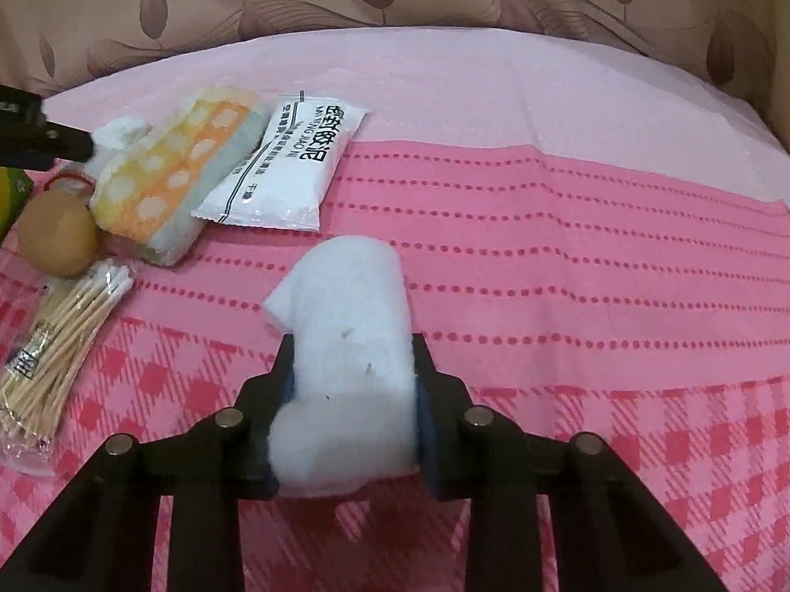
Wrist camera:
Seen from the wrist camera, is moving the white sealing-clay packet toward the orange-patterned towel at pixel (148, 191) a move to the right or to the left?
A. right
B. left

B

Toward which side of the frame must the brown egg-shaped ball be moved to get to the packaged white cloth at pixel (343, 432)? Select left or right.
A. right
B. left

A

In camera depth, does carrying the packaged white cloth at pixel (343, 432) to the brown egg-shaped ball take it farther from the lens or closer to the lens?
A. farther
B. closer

A

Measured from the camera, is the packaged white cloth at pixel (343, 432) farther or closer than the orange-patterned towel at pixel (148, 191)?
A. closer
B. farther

A

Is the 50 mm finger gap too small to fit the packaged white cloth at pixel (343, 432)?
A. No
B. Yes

A

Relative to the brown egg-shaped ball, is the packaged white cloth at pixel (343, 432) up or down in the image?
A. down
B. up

A

